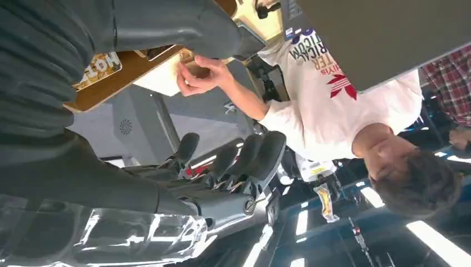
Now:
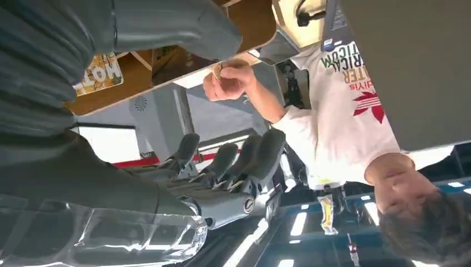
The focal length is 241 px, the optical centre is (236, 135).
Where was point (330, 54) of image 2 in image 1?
[296, 46]
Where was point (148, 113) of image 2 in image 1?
[135, 135]
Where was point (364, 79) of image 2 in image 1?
[332, 63]
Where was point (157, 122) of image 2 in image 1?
[145, 142]
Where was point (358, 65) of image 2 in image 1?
[324, 52]
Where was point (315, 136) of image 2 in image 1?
[300, 123]
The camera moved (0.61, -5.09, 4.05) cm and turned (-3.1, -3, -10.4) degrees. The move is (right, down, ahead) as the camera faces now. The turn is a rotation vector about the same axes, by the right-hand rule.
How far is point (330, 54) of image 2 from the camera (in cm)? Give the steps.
In image 1: (296, 46)
Lens distortion: small
Corrected for the turn = (296, 46) rotated by (3.1, 3, 10.4) degrees = (328, 43)
Parallax in y = 43 - 54 = -11 px
Pixels from centre = 43 - 135 = -92 px
Depth = (focal length * move down - pixels from centre * move ahead) / parallax = (241 * (-5.09) - (-92) * 4.05) / (-11) = (-1226.69 - (-372.6)) / (-11) = -854.09 / (-11) = 77.6 cm
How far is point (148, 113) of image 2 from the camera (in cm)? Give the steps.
In image 1: (135, 135)
Lens distortion: small
Corrected for the turn = (135, 135) rotated by (3.1, 3, 10.4) degrees = (152, 105)
Parallax in y = 105 - 113 = -8 px, too small to triangulate
Depth by eye ~ 142.6 cm
